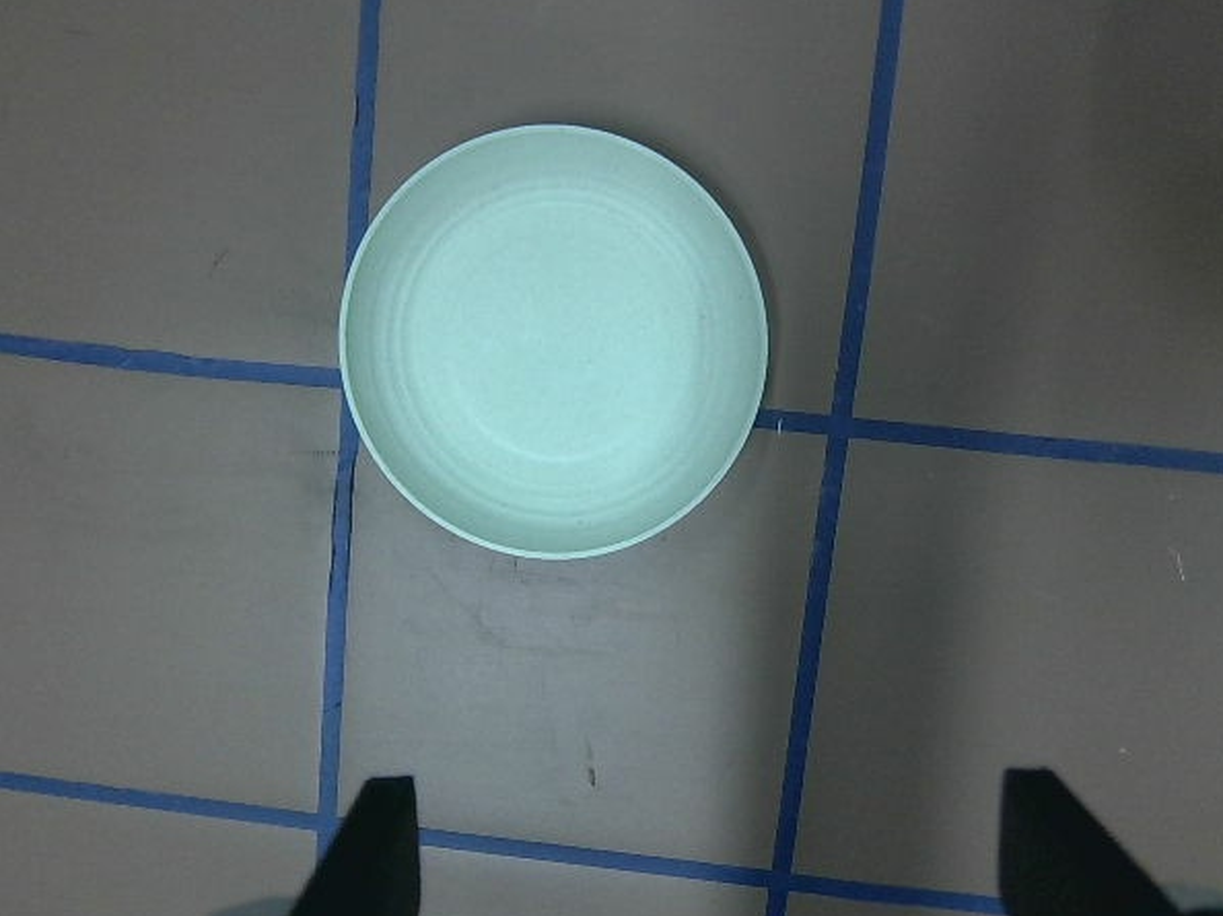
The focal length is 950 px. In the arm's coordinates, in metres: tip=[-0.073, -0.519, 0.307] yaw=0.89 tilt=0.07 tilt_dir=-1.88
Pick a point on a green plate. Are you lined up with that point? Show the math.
Green plate: pixel (556, 340)
Where the gripper would land: (697, 496)
Gap right in the image ≈ -0.068 m
Gap up in the image ≈ 0.073 m
Image right, in the arm's axes = (cos(yaw), sin(yaw)) = (cos(0.89), sin(0.89)) = (0.629, 0.777)
Image up, in the arm's axes = (-sin(yaw), cos(yaw)) = (-0.777, 0.629)
Move = gap right × image right + gap up × image up = -0.068 × (0.629, 0.777) + 0.073 × (-0.777, 0.629) = (-0.099, -0.007) m
New position = tip + move = (-0.073, -0.519) + (-0.099, -0.007) = (-0.172, -0.526) m
Distance to move = √((-0.099)² + (-0.007)²) = 0.099 m
Lined up (within 0.02 m)? 0.099 ≥ 0.02, so no
